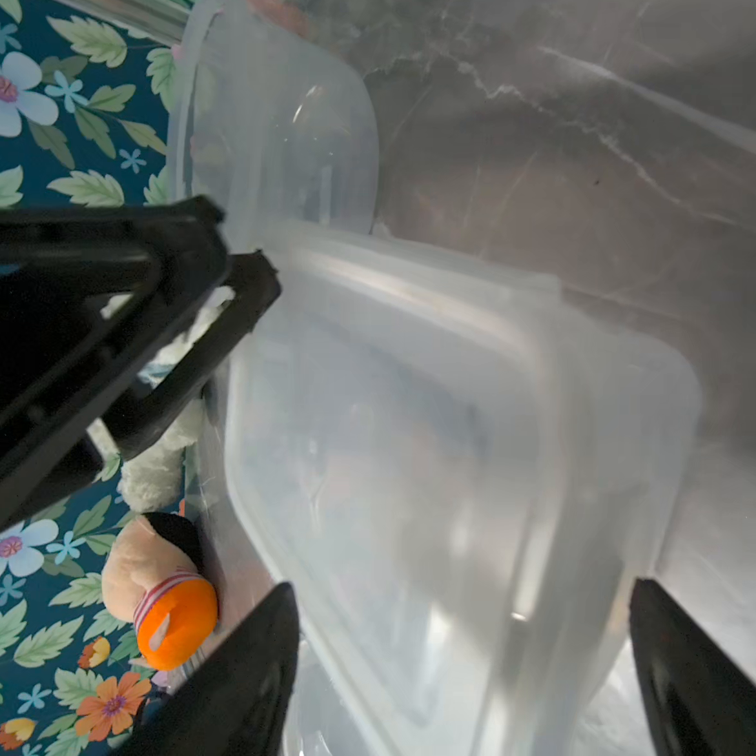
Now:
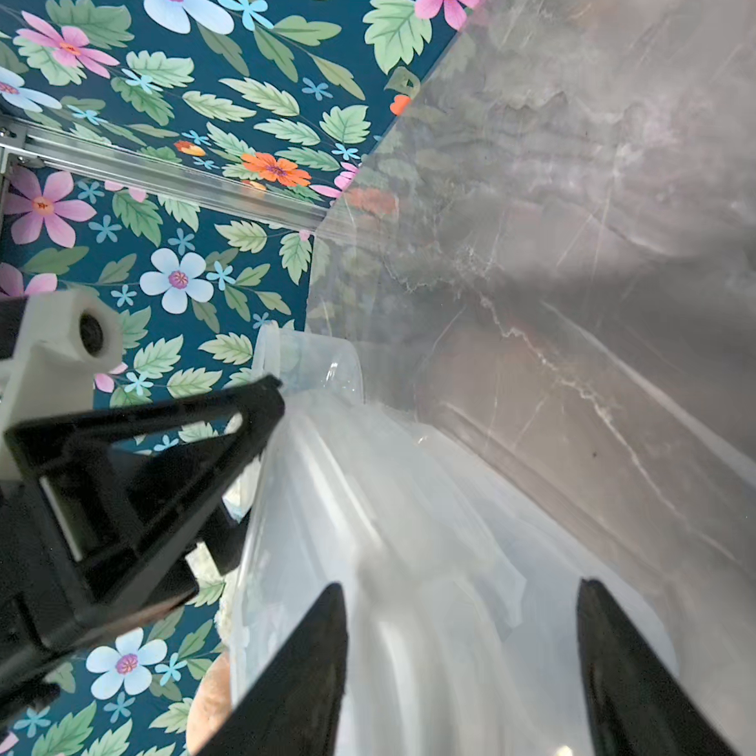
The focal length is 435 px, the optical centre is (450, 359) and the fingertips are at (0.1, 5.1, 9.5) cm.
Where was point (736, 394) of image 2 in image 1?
[750, 80]
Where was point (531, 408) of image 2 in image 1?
[523, 163]
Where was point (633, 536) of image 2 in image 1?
[634, 241]
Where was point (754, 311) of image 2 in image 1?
out of view
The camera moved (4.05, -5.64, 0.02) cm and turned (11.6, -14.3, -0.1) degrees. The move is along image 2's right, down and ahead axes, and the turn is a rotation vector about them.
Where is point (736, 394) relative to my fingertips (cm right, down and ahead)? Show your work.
Match in image 1: (750, 80)
Lens distortion: small, but non-square pixels can throw off triangulation
Depth ≈ 10.7 cm
Right of the camera = (x - centre x) × depth / focal length = (736 - 450) × 10.7 / 435 = 7.0 cm
Down from the camera = (y - centre y) × depth / focal length = (394 - 359) × 10.7 / 435 = 0.9 cm
From the fingertips = (right, down, depth) - fingertips = (7.0, 0.9, 10.7) - (0.1, 5.1, 9.5) = (6.9, -4.2, 1.2) cm
Between the fingers? no
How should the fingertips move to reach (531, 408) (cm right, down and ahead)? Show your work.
Match in image 1: (523, 163)
Lens distortion: small, but non-square pixels can throw off triangulation
Depth ≈ 17.2 cm
Right of the camera = (x - centre x) × depth / focal length = (531 - 450) × 17.2 / 435 = 3.2 cm
Down from the camera = (y - centre y) × depth / focal length = (408 - 359) × 17.2 / 435 = 1.9 cm
From the fingertips = (right, down, depth) - fingertips = (3.2, 1.9, 17.2) - (0.1, 5.1, 9.5) = (3.1, -3.2, 7.7) cm
Between the fingers? no
